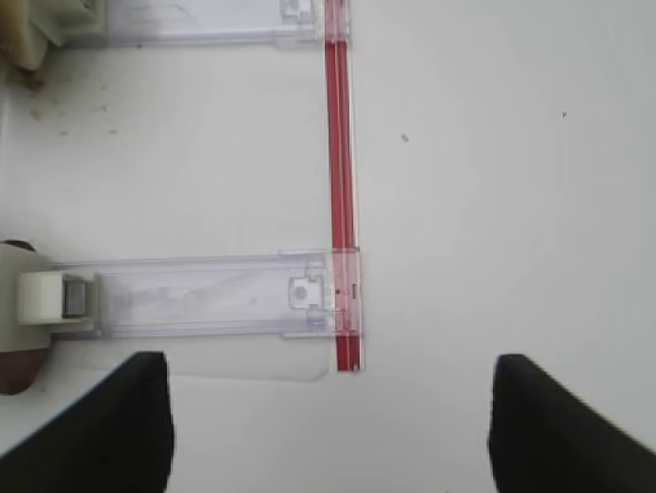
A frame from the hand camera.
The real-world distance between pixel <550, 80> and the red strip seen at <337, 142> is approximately 10.4 cm.
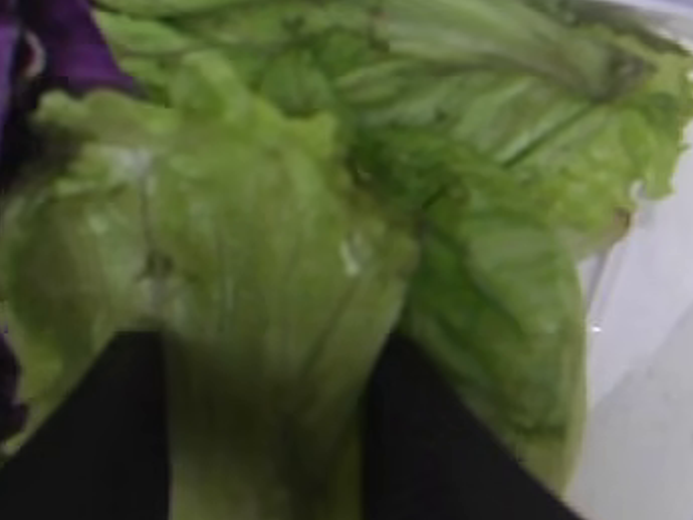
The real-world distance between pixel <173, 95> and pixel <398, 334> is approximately 4.3 cm.
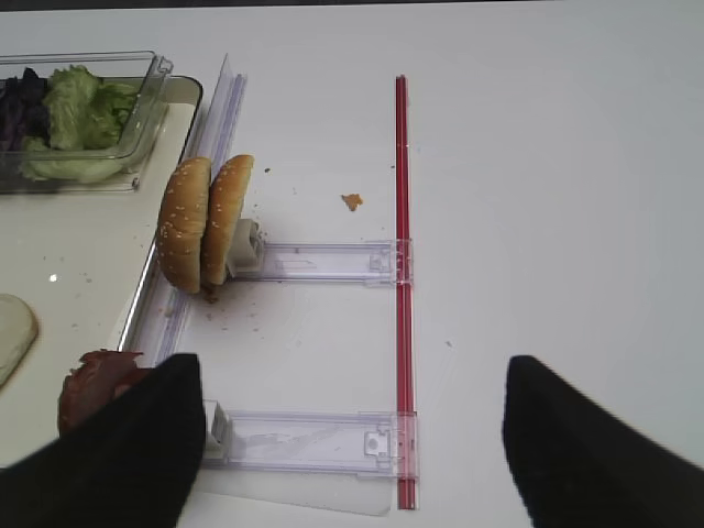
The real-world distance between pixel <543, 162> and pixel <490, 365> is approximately 20.1 cm.
